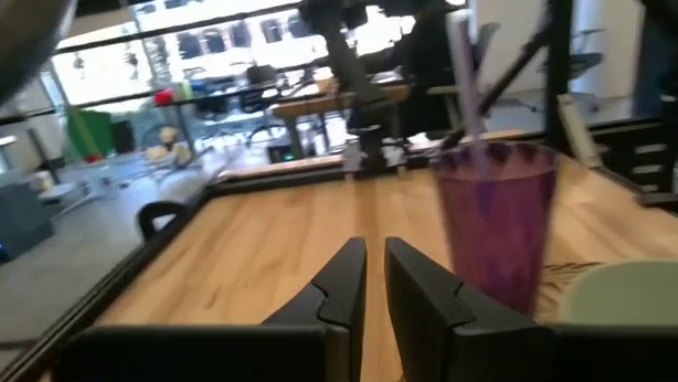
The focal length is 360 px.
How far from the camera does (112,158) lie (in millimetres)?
4596

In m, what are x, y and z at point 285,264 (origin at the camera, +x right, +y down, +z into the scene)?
(-0.074, 0.101, 0.495)

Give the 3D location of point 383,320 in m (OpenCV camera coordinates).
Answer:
(0.046, 0.132, 0.363)

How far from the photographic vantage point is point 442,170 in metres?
0.285

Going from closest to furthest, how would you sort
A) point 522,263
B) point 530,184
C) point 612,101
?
1. point 530,184
2. point 522,263
3. point 612,101

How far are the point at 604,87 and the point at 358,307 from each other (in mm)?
4611

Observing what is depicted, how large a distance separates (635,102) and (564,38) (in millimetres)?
2796

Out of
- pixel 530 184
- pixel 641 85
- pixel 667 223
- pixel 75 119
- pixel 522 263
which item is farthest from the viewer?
pixel 75 119

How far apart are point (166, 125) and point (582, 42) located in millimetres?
4978

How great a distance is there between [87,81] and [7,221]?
92.44 inches

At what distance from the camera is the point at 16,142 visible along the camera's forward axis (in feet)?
12.515

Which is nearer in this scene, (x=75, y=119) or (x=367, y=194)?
(x=367, y=194)

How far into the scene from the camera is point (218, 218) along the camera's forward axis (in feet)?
2.281

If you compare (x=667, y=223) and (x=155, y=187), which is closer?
(x=667, y=223)

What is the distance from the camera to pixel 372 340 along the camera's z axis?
342 millimetres

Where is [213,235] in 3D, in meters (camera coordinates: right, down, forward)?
(-0.218, 0.078, 0.623)

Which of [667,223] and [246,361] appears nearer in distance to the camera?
[246,361]

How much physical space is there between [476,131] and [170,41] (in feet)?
16.551

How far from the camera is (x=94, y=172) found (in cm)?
444.8

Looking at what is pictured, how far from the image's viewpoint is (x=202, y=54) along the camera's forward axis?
4.503m

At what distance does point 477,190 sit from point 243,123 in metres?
4.792

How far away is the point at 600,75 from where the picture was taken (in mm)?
3631

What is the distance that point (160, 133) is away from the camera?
4706 millimetres
